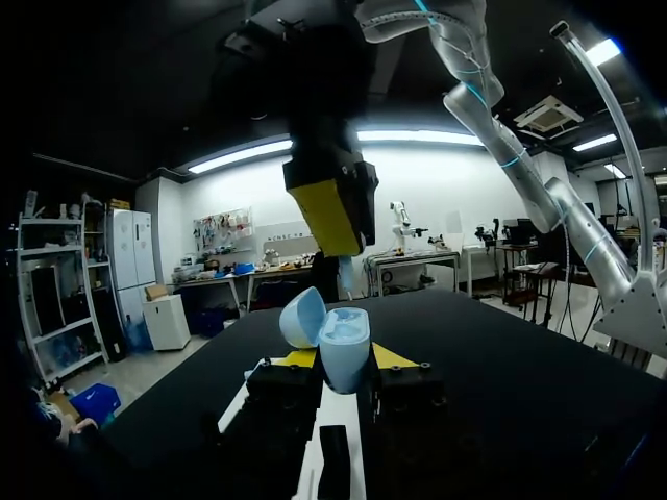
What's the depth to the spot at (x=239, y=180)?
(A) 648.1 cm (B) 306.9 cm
(B) 306.9 cm
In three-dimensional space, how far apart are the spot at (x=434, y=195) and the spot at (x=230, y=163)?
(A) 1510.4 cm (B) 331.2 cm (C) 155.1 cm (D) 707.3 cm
(B) 331.2 cm
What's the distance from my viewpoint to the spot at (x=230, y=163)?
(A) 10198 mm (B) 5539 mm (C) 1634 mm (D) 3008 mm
(D) 3008 mm
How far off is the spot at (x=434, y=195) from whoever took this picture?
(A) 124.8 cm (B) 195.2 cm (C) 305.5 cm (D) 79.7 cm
(C) 305.5 cm
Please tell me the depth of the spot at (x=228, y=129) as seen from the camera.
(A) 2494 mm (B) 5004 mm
(A) 2494 mm
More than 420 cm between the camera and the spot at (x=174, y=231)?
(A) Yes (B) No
(B) No
